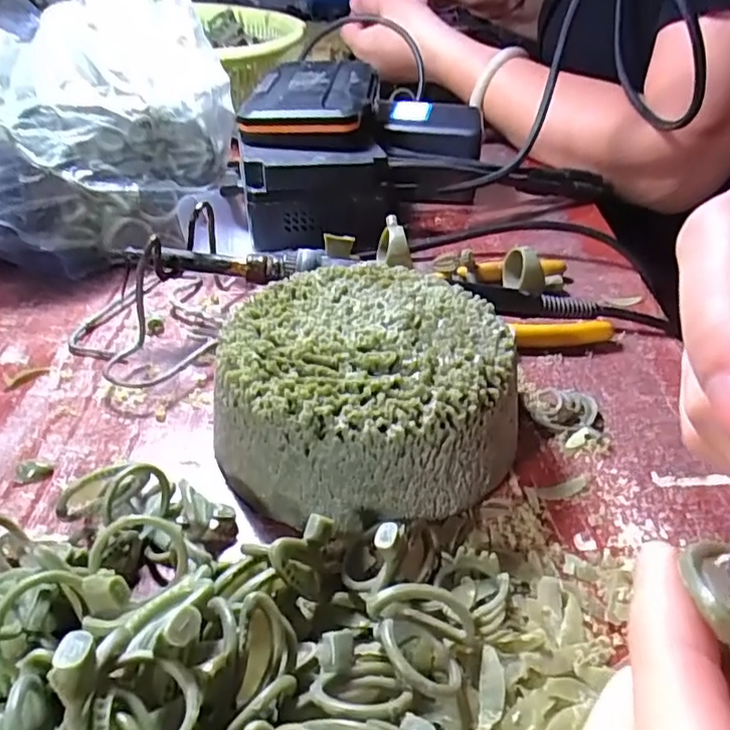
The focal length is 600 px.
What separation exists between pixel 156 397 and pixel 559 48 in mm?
322

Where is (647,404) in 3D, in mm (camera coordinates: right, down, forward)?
(114, 16, 243)

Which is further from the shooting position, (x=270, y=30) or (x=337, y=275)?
(x=270, y=30)

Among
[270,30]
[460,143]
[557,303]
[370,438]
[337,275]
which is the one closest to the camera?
[370,438]

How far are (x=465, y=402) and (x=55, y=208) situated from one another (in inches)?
9.04

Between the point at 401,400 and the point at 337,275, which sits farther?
the point at 337,275

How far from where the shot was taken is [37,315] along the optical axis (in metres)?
0.29

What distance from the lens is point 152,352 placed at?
0.888ft

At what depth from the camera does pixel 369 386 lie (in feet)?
0.59

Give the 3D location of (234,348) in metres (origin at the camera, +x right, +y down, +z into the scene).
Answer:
(-0.043, -0.005, 0.197)

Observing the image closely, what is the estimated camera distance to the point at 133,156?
1.031ft

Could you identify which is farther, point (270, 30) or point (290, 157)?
point (270, 30)

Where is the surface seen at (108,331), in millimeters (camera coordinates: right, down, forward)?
(-121, -16, 284)

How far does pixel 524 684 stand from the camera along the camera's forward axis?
0.494 feet

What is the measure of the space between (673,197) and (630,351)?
8.20 inches

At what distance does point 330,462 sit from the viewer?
17.5 cm

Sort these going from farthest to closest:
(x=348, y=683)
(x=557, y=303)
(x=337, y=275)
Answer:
(x=557, y=303) → (x=337, y=275) → (x=348, y=683)

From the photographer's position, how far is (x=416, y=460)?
178mm

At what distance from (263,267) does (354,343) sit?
0.292 ft

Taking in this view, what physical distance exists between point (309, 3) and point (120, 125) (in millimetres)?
796

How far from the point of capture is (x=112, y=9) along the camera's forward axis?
379 mm

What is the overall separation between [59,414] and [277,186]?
0.16 metres

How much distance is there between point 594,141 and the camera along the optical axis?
1.381ft
